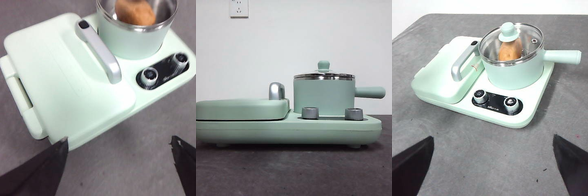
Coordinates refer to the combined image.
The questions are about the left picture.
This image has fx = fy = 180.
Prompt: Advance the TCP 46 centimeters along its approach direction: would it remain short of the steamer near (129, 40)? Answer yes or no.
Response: No.

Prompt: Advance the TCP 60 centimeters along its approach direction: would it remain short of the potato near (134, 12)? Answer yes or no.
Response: No.

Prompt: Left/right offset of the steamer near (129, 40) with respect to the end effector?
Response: 16 millimeters to the right.

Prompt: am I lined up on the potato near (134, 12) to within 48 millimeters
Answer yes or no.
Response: No.

